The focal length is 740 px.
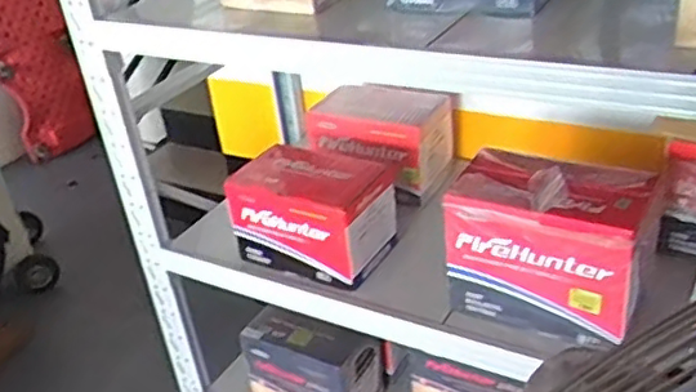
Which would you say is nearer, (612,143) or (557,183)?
(557,183)

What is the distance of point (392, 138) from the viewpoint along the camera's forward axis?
5.109 feet

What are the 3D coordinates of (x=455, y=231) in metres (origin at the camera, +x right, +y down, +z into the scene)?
(0.181, 0.060, 1.246)

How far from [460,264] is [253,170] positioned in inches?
18.34

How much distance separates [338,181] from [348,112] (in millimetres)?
285

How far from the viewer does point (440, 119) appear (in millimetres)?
1630

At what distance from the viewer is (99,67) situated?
1410 millimetres

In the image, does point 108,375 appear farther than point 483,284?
Yes

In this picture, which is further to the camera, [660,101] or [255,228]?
[255,228]

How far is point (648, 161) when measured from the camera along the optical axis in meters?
1.414

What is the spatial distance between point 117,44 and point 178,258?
47.7cm

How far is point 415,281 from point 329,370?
32.5cm

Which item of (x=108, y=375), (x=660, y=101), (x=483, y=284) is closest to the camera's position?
(x=660, y=101)

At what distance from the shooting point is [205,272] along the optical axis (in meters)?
1.578

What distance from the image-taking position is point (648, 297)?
1.396m

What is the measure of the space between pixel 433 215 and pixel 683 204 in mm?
487

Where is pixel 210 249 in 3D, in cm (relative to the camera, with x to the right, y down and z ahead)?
(-28.6, 11.1, 154.2)

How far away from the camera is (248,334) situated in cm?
161.9

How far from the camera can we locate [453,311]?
131.1 cm

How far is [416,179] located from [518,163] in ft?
1.213

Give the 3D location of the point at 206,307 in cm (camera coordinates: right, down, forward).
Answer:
(-31.3, 24.7, 164.1)

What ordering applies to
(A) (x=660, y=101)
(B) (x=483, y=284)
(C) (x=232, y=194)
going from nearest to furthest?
(A) (x=660, y=101) < (B) (x=483, y=284) < (C) (x=232, y=194)

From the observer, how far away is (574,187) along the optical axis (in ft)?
3.904
